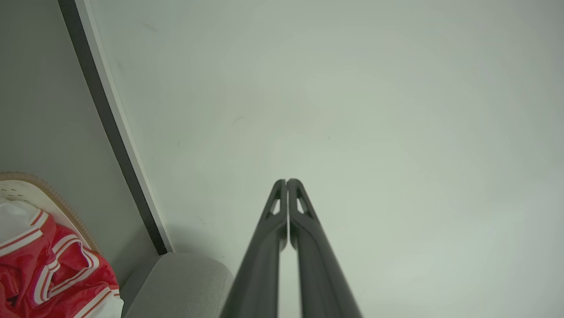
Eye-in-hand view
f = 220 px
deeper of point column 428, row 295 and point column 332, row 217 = point column 428, row 295
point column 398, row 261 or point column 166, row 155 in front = point column 166, row 155
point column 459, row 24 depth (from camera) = 44cm
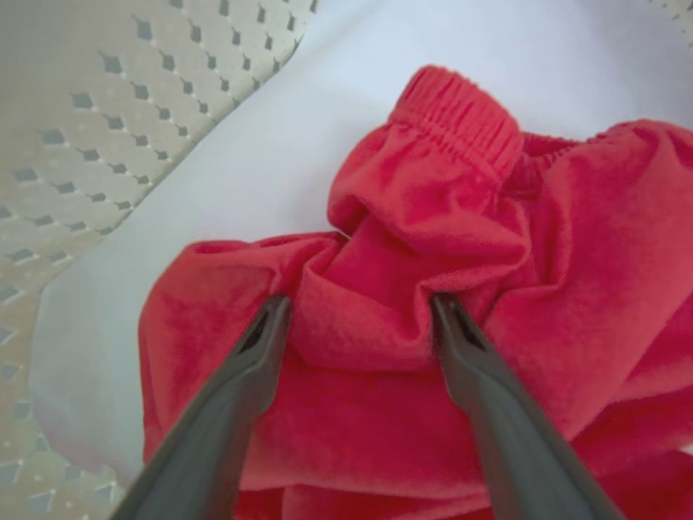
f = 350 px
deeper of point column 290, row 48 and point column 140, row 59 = point column 290, row 48
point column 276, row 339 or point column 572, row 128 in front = point column 276, row 339
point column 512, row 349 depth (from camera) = 9cm
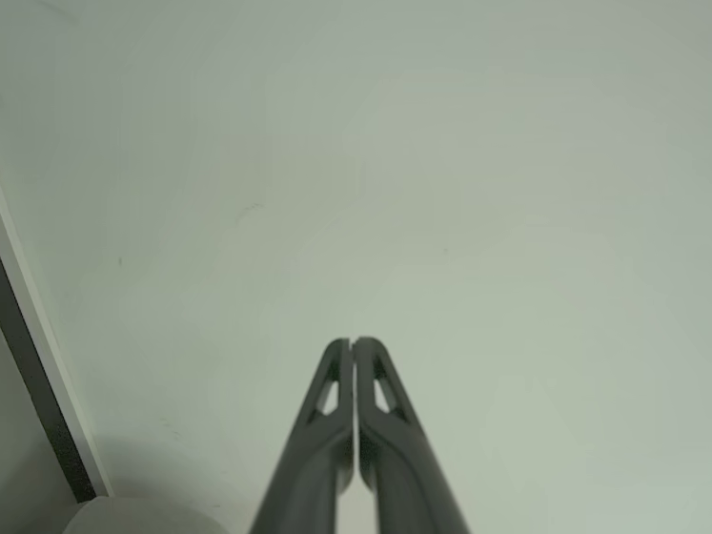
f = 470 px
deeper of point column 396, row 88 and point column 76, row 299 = point column 76, row 299
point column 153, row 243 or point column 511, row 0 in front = point column 511, row 0
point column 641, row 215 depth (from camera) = 57cm
